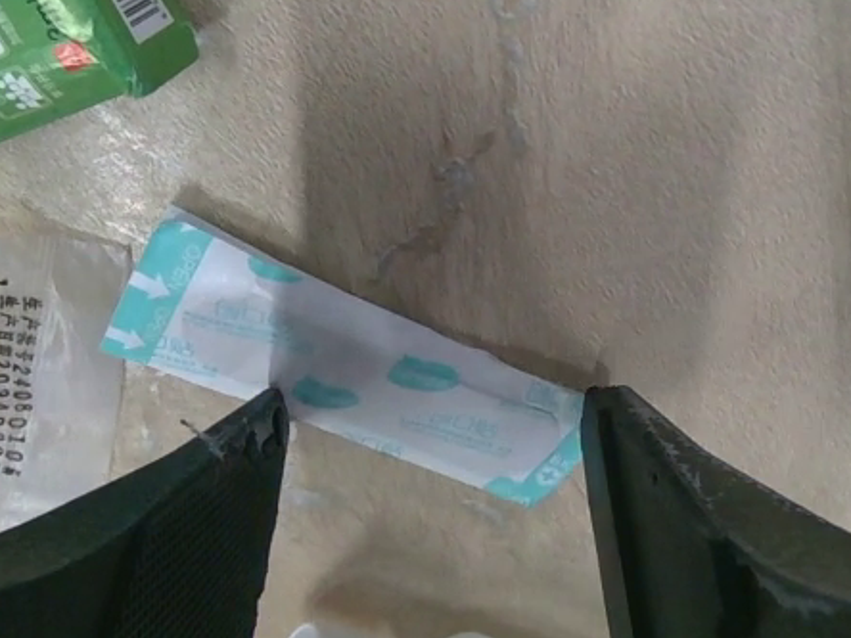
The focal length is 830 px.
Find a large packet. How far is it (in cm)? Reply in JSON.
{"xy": [229, 320], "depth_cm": 13.8}
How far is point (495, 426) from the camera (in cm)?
15.4
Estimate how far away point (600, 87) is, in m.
0.123
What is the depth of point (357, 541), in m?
0.171
